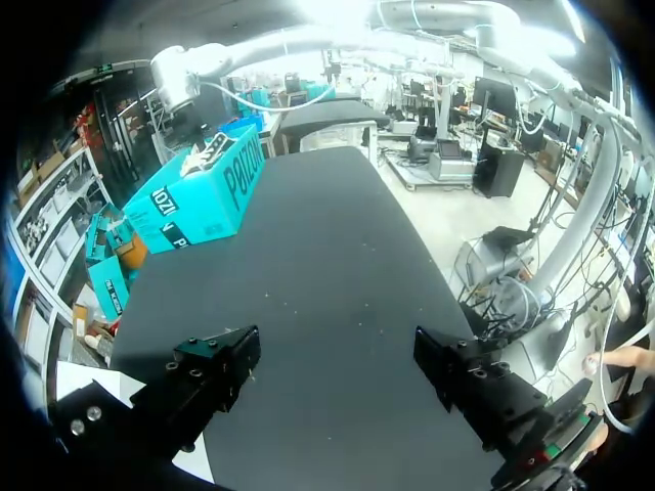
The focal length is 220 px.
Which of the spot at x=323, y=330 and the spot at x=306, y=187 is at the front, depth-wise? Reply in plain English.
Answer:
I'd say the spot at x=323, y=330.
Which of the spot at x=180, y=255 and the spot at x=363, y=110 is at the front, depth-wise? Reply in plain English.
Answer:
I'd say the spot at x=180, y=255.
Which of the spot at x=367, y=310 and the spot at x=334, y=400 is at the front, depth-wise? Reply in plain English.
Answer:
I'd say the spot at x=334, y=400.
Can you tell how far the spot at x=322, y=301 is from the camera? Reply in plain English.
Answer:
The spot at x=322, y=301 sits about 311 mm away.
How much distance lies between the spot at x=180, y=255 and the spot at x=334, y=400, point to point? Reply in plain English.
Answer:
Looks like 441 mm.
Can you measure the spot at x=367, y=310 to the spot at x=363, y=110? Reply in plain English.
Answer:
About 1544 mm.
